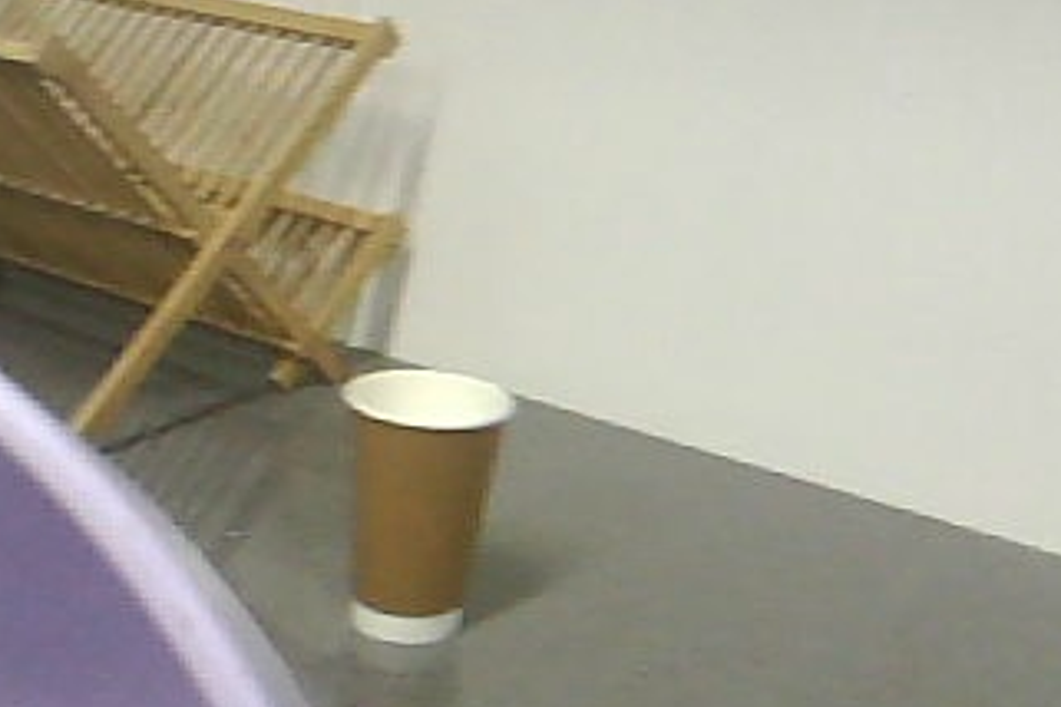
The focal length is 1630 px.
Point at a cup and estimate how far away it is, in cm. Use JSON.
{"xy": [428, 424], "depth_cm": 91.2}
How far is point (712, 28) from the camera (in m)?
1.135
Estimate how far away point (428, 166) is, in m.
1.313
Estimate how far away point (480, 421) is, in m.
0.837
